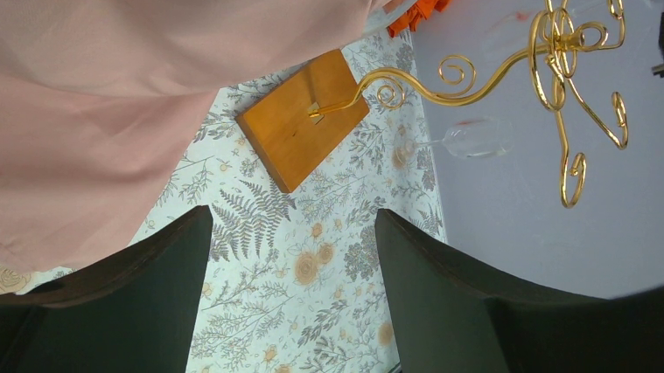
- Measure the gap from the fingertips to the rack at x=558, y=41. [metres] Answer in JSON.
- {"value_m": 0.278}
